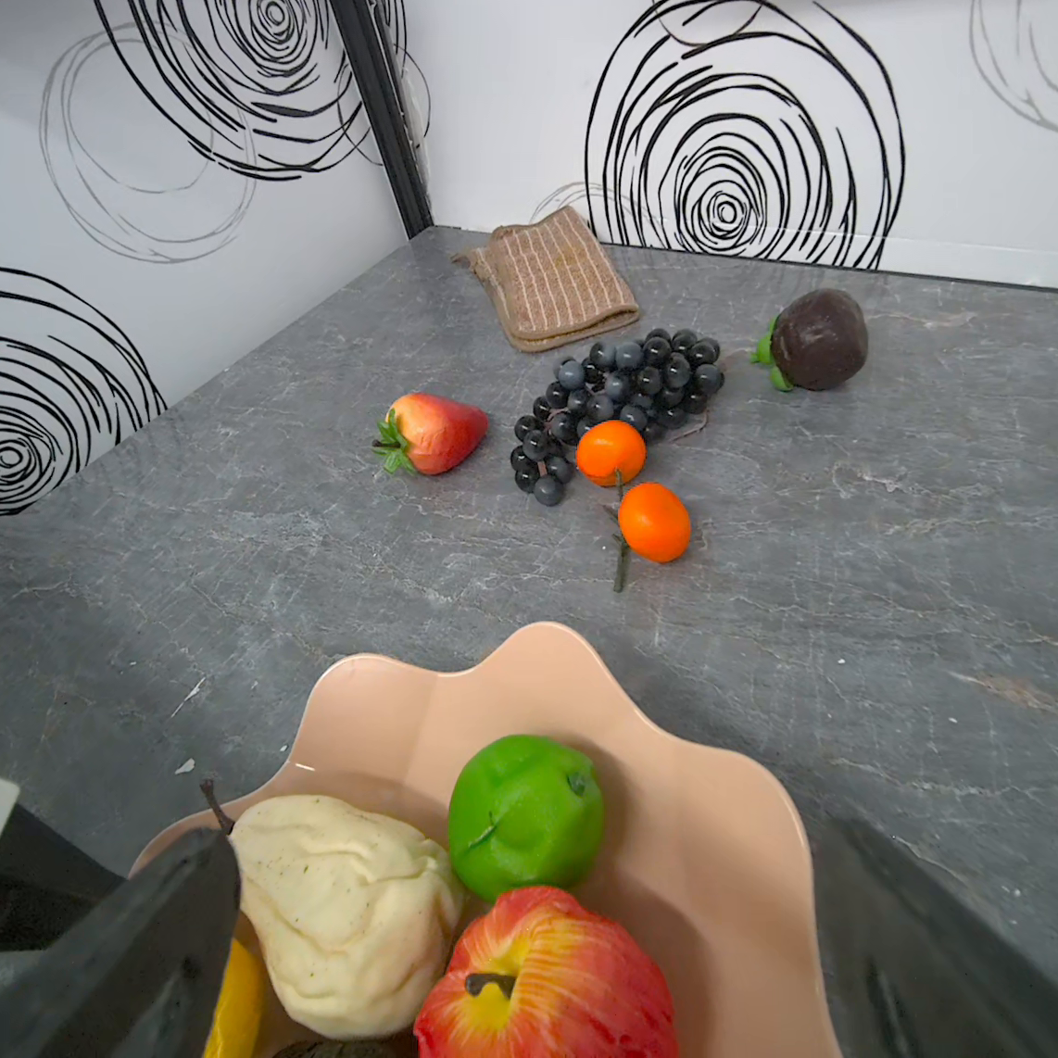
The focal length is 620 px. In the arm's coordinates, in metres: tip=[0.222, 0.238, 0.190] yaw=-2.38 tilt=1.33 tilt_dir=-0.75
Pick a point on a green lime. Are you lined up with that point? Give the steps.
Green lime: at (528, 805)
Where the gripper would land if lowered straight down: (611, 1021)
Gap right in the picture ≈ -0.023 m
Gap up in the picture ≈ 0.058 m
Picture right, in the arm's axes = (cos(yaw), sin(yaw)) = (cos(-2.38), sin(-2.38)) = (-0.724, -0.690)
Picture up, in the arm's axes = (-sin(yaw), cos(yaw)) = (0.690, -0.724)
Move = gap right × picture right + gap up × picture up = -0.023 × (-0.724, -0.690) + 0.058 × (0.690, -0.724) = (0.057, -0.026) m
Target = tip + move = (0.222, 0.238) + (0.057, -0.026) = (0.279, 0.212) m
Distance to move = √(0.057² + (-0.026)²) = 0.063 m
Lined up (within 0.02 m)? 0.063 ≥ 0.02, so no
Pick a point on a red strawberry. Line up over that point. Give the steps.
Red strawberry: at (429, 430)
Where the gripper would land if lowered straight down: (611, 1021)
Gap right in the picture ≈ -0.093 m
Gap up in the picture ≈ 0.314 m
Picture right, in the arm's axes = (cos(yaw), sin(yaw)) = (cos(-2.38), sin(-2.38)) = (-0.724, -0.690)
Picture up, in the arm's axes = (-sin(yaw), cos(yaw)) = (0.690, -0.724)
Move = gap right × picture right + gap up × picture up = -0.093 × (-0.724, -0.690) + 0.314 × (0.690, -0.724) = (0.284, -0.163) m
Target = tip + move = (0.222, 0.238) + (0.284, -0.163) = (0.506, 0.075) m
Distance to move = √(0.284² + (-0.163)²) = 0.327 m
Lined up before the move (within 0.02 m)? 0.327 ≥ 0.02, so no
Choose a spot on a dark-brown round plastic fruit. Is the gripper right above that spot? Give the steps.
Dark-brown round plastic fruit: at (818, 330)
Where the gripper would land if lowered straight down: (611, 1021)
Gap right in the picture ≈ 0.167 m
Gap up in the picture ≈ 0.322 m
Picture right, in the arm's axes = (cos(yaw), sin(yaw)) = (cos(-2.38), sin(-2.38)) = (-0.724, -0.690)
Picture up, in the arm's axes = (-sin(yaw), cos(yaw)) = (0.690, -0.724)
Move = gap right × picture right + gap up × picture up = 0.167 × (-0.724, -0.690) + 0.322 × (0.690, -0.724) = (0.101, -0.348) m
Target = tip + move = (0.222, 0.238) + (0.101, -0.348) = (0.323, -0.110) m
Distance to move = √(0.101² + (-0.348)²) = 0.362 m
Lined up (within 0.02 m)? 0.362 ≥ 0.02, so no
